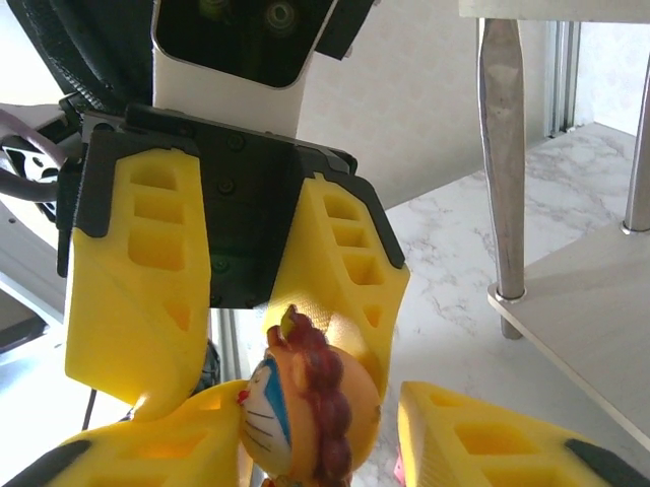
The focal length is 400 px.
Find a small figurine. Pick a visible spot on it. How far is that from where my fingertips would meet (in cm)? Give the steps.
Where the fingertips would meet: at (327, 401), depth: about 9.3 cm
Small figurine: at (308, 401), depth: about 7.2 cm
Ahead = object depth - fingertip depth = 7.2 - 9.3 = -2.1 cm
Right of the fingertips: about -0.4 cm
Down from the fingertips: about -0.8 cm
Total distance = sqrt(ahead^2 + right^2 + down^2) = sqrt((-2.1)^2 + (-0.4)^2 + (-0.8)^2) = 2.3 cm
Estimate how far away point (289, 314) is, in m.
0.08
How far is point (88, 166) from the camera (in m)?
0.09
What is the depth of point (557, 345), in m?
0.35
